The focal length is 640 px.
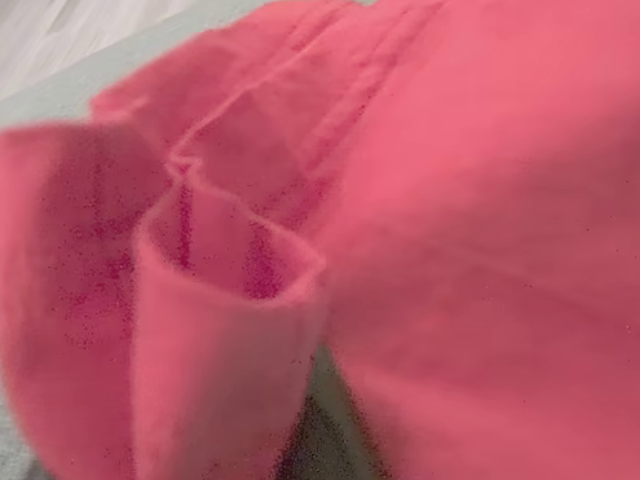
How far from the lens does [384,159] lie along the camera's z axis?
11.2 cm

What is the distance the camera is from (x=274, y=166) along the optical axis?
0.12 meters

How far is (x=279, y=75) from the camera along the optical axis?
0.408ft

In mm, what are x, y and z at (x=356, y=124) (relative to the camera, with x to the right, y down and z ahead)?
(6, -22, 122)

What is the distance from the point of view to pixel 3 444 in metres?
0.18

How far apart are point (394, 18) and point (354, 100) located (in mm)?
22

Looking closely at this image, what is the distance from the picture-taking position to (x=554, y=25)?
0.363 feet

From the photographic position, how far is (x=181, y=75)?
125 millimetres

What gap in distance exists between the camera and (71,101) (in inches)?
13.30

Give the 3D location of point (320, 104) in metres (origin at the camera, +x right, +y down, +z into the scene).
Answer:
(0.000, -0.026, 0.124)

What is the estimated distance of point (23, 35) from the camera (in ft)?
5.89

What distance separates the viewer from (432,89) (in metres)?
0.12

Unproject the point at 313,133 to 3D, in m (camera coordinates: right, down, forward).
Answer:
(-0.001, -0.020, 0.121)
